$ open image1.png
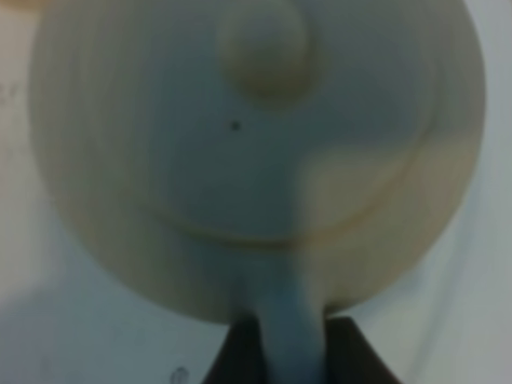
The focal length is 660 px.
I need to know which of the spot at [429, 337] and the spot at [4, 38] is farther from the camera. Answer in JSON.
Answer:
{"answer": "spot at [429, 337]"}
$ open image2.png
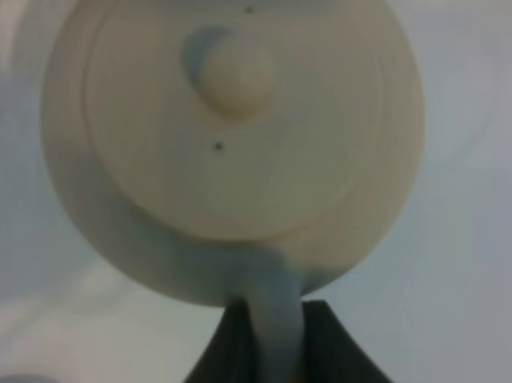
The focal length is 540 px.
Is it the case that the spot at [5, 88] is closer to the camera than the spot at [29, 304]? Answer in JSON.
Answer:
{"answer": true}
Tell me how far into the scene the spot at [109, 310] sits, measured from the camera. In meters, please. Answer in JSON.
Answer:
{"answer_m": 0.247}
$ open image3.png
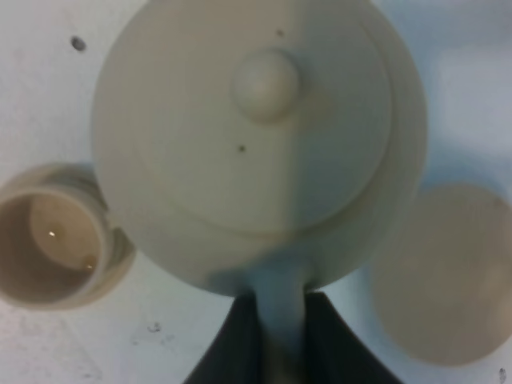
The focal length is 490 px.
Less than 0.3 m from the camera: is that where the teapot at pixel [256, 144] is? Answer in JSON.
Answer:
{"answer": true}
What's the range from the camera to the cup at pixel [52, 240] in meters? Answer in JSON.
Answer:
{"answer_m": 0.250}
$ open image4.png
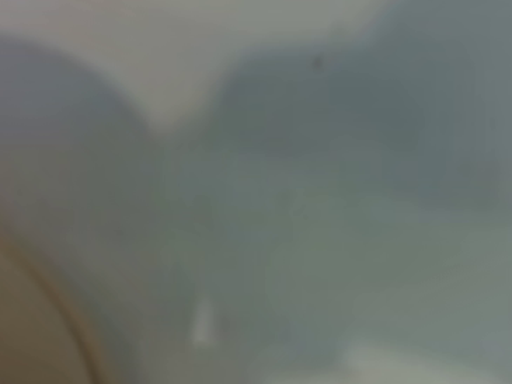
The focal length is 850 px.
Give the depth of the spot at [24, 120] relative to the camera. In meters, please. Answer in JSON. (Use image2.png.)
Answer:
{"answer_m": 0.178}
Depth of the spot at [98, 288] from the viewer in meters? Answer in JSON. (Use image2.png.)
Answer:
{"answer_m": 0.236}
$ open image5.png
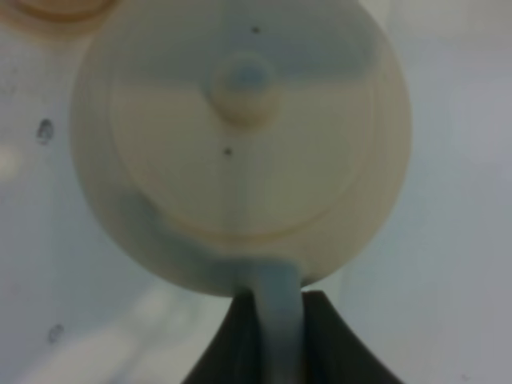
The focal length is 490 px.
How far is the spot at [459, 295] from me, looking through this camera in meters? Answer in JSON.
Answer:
{"answer_m": 0.365}
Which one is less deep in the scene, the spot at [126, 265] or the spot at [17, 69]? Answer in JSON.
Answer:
{"answer": "spot at [17, 69]"}
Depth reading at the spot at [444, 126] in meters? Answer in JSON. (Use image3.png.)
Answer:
{"answer_m": 0.298}
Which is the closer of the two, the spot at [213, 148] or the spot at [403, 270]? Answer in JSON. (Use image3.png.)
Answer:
{"answer": "spot at [213, 148]"}
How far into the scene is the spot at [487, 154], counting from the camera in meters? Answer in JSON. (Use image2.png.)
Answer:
{"answer_m": 0.303}
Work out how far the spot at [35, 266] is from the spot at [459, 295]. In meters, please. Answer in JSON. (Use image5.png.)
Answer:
{"answer_m": 0.302}
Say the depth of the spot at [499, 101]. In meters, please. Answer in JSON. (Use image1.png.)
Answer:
{"answer_m": 0.293}
